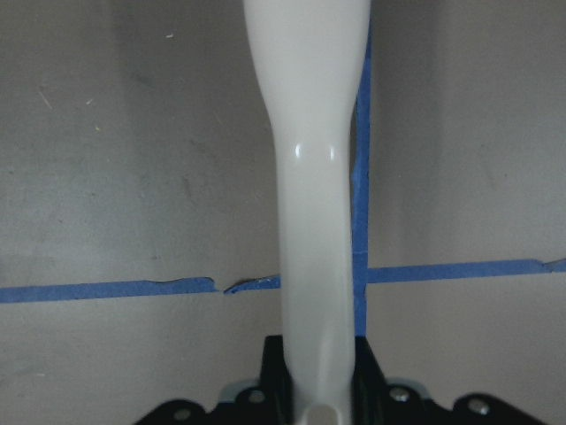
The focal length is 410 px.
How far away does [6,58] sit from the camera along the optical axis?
0.641 feet

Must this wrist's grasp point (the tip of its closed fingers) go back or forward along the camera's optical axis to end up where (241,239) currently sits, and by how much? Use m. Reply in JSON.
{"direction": "forward", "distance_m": 0.070}

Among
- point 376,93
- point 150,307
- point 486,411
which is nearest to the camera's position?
point 486,411

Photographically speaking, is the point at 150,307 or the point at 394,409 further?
the point at 150,307

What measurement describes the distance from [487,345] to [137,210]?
0.748ft

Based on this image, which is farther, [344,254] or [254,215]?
[254,215]

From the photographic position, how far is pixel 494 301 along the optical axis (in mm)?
249

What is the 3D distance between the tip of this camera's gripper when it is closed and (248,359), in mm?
107

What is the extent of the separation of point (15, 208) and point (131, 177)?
66 mm

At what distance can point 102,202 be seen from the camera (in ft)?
0.722

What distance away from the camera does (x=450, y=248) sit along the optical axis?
23.6cm

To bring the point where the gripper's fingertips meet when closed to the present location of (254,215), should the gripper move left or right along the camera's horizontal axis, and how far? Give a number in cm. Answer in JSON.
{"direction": "left", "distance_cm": 2.9}

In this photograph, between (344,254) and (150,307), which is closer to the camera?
(344,254)

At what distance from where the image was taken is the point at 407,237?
23.3 centimetres

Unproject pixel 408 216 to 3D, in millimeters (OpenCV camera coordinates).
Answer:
(69, 1, 229)

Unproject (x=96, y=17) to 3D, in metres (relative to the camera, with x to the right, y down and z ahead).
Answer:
(-0.087, -0.092, 0.191)

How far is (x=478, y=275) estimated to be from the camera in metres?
0.243

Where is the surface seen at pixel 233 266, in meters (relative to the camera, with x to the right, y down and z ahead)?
(-0.029, 0.030, 0.235)

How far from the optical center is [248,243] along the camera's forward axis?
0.231 metres

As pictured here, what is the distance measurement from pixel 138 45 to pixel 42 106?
0.058 metres

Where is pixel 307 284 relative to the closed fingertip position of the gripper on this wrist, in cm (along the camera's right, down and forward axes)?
(-0.5, -3.6, -3.3)

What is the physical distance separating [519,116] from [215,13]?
0.162 meters

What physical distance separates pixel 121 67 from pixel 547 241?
0.250 metres

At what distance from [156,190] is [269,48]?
0.121m

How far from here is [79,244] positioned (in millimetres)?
228

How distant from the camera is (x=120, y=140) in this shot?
8.26 inches

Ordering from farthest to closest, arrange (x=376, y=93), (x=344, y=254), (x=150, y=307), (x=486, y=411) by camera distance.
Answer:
1. (x=150, y=307)
2. (x=376, y=93)
3. (x=344, y=254)
4. (x=486, y=411)
